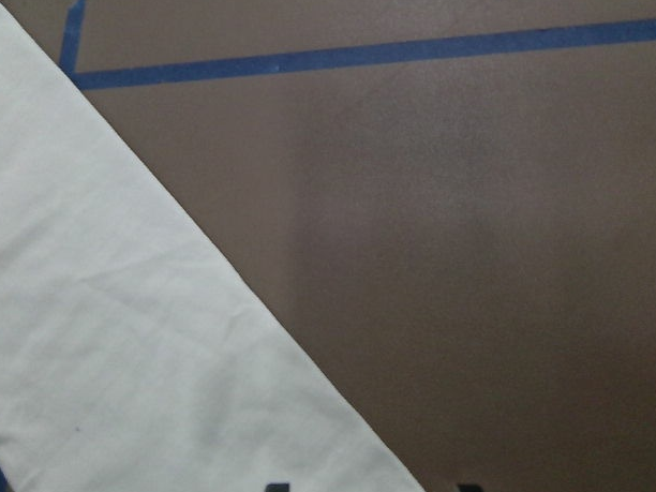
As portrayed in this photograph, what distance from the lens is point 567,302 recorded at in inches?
7.32

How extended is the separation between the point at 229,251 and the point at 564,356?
139 millimetres

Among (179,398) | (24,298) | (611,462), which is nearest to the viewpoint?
(611,462)

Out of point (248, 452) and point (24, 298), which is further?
point (24, 298)

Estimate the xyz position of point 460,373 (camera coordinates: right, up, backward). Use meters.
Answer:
(0.050, -0.048, -0.187)

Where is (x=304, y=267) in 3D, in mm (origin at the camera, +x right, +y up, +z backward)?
(-10, -9, -207)

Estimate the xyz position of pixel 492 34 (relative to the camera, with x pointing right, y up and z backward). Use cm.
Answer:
(7.2, 9.2, -21.5)

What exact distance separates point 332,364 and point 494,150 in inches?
4.31

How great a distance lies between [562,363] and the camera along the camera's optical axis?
18.2cm

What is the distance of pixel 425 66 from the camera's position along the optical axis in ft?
0.715

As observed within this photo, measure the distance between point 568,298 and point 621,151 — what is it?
63mm

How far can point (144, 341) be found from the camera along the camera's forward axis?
21.1 centimetres

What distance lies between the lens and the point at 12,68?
258 millimetres

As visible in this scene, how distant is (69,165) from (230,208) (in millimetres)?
87

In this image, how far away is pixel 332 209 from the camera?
0.211m

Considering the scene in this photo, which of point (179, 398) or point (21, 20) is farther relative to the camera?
point (21, 20)

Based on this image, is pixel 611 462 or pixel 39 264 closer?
pixel 611 462

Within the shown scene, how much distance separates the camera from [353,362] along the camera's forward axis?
19.5cm

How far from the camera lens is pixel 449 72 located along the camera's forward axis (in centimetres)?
21.5

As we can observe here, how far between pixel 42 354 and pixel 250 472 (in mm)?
107

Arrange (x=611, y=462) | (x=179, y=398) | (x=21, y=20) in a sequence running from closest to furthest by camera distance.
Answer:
(x=611, y=462) < (x=179, y=398) < (x=21, y=20)

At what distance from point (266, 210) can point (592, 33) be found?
15.8cm

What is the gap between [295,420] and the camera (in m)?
0.193
